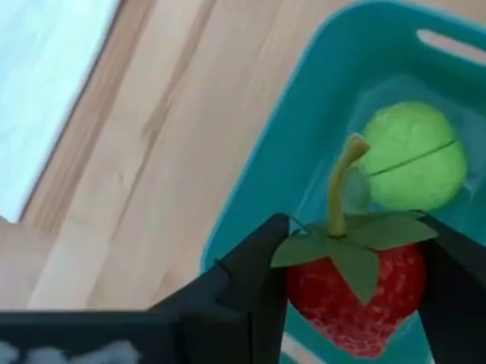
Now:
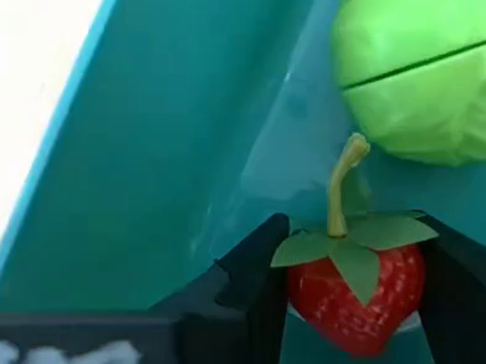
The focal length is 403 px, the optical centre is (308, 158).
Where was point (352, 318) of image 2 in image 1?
moved
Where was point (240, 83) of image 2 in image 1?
[305, 186]
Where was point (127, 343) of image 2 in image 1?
on the gripper
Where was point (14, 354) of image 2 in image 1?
on the gripper
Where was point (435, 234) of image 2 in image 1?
on the gripper
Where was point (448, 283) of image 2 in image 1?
on the gripper
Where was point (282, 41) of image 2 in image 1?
[327, 160]
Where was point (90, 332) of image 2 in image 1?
on the gripper
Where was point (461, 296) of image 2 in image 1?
on the gripper
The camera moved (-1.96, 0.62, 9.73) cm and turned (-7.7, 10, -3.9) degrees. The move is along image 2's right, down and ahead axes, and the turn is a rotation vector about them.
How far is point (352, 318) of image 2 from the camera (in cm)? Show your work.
Same point in image 1: it moved, so can't triangulate
Depth by eye ≈ 7.9 cm
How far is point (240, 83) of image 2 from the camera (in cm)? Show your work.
Same point in image 1: (305, 186)
Lens distortion: small
With the camera's turn undone = (305, 186) rotated by (7.7, -10, 3.9) degrees = (234, 129)
Shift in y = 129 − 83 = 46 px
Pixels from centre = 129 − 158 = -29 px
Depth = (focal length × move down − pixels from centre × move ahead) ÷ shift = (403 × 0.62 − (-29) × 9.73) ÷ 46 = (249.86 − (-282.17)) ÷ 46 = 532.03 ÷ 46 = 11.6 cm
